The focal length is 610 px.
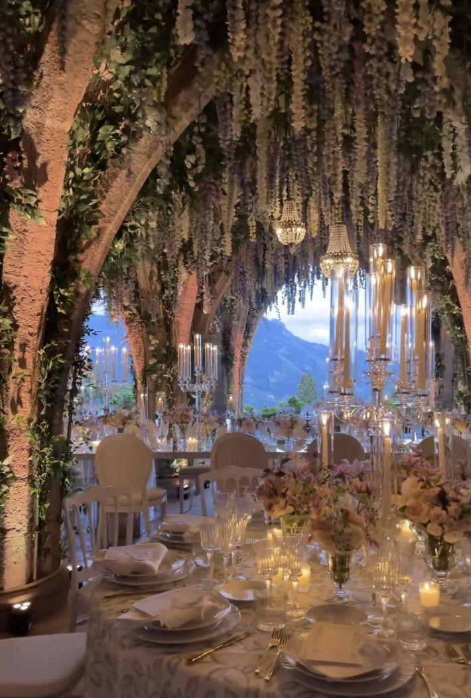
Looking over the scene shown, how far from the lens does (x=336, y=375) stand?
2.69 meters

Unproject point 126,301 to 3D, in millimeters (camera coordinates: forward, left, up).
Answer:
(7340, 1305, 563)

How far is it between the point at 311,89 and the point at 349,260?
331cm

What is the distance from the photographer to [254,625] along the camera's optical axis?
1.52 metres

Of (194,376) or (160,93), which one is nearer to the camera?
(160,93)

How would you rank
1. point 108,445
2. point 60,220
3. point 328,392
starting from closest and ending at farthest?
1. point 328,392
2. point 60,220
3. point 108,445

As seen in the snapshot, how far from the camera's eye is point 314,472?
2117mm

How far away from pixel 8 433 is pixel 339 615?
7.12 ft

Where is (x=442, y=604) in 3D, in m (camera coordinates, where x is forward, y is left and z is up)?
(1.63, -0.55, -0.68)

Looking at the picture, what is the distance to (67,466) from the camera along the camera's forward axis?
136 inches

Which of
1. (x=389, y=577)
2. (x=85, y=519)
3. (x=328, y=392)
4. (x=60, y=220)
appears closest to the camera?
(x=389, y=577)

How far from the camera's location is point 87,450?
5.74 m

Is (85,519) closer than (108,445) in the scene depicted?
No

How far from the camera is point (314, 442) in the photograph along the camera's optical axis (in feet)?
13.2

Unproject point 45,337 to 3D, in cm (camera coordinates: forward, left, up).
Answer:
(329, 102, 6)

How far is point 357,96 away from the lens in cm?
329

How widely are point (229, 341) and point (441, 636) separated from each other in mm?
9679

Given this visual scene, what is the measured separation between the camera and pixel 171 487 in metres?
7.32

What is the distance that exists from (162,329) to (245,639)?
20.4ft

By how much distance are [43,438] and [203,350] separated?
17.0 ft

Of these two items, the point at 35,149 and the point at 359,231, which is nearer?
the point at 35,149

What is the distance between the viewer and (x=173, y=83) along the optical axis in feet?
10.7

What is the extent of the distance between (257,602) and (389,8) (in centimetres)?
275
